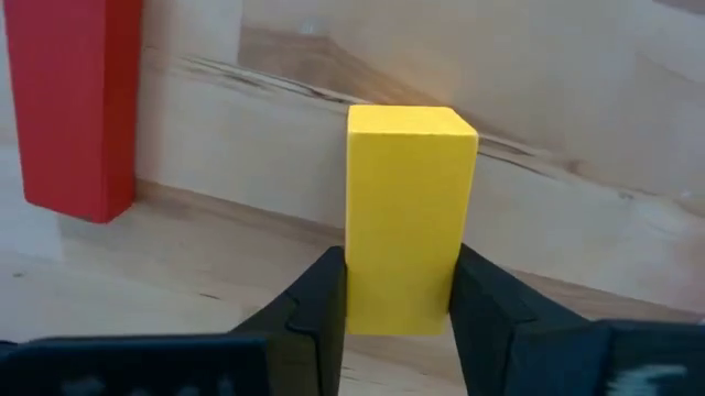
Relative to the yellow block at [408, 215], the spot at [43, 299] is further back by 54mm.
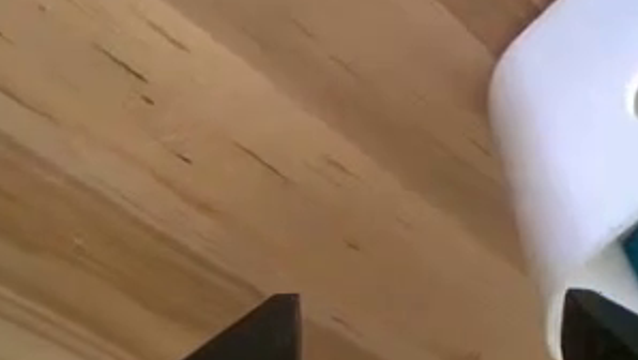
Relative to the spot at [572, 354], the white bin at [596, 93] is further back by 40mm.
